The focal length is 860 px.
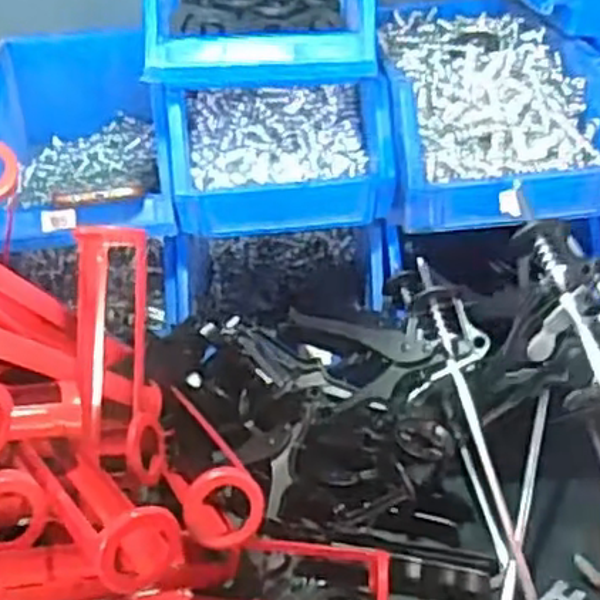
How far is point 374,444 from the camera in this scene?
26.71 inches

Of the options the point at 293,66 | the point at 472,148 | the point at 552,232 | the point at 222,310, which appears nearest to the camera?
the point at 552,232

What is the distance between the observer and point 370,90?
79.5 cm

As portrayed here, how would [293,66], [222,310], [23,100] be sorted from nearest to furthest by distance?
[293,66]
[222,310]
[23,100]

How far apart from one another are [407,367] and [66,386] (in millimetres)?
263

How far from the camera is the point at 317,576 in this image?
0.617m

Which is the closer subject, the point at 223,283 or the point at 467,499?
the point at 467,499

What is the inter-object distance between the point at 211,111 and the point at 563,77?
34.1 centimetres

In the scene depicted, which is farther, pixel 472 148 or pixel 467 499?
pixel 472 148

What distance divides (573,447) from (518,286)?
0.139 meters

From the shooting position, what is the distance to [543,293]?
2.087 ft

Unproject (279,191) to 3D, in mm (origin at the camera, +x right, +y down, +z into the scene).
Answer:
(-19, -98, 777)

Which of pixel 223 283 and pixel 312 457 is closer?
pixel 312 457

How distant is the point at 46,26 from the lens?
1.076 m

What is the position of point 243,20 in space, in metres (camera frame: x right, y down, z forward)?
(-0.054, -0.268, 0.824)

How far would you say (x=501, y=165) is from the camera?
2.605 feet

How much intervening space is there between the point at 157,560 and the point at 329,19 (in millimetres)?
565

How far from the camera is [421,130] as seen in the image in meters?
0.792

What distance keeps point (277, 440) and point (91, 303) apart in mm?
179

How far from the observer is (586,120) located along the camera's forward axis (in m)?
0.816

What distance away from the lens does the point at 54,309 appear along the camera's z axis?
26.38 inches

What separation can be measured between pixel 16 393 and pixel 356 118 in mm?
402

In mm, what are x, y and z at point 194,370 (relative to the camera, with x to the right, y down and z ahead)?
(-96, 63, 768)
